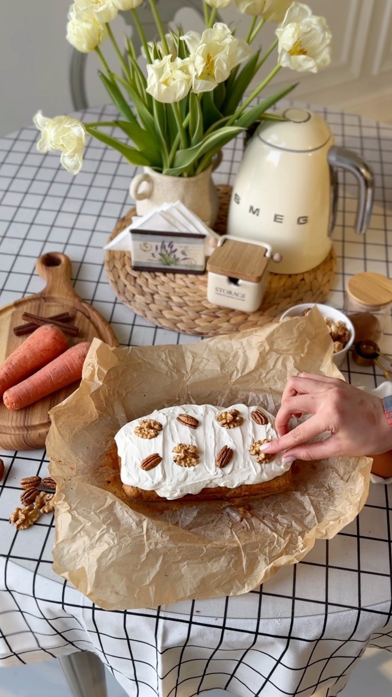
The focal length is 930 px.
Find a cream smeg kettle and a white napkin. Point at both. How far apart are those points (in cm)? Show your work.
Cream smeg kettle: at (294, 189), depth ≈ 137.5 cm
White napkin: at (164, 224), depth ≈ 141.5 cm
Offset in the image plane ≈ 19.8 cm
Depth offset = 141.5 - 137.5 = 4.0 cm
Straight-line distance = sqrt(offset in the image plane^2 + depth offset^2) = sqrt(19.8^2 + 4.0^2) = 20.2 cm
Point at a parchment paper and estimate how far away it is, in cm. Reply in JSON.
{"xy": [206, 530], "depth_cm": 117.7}
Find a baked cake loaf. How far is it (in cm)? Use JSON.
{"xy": [200, 454], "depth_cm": 121.6}
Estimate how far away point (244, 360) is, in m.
1.29
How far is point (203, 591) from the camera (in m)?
1.10
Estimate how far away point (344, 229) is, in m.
1.57
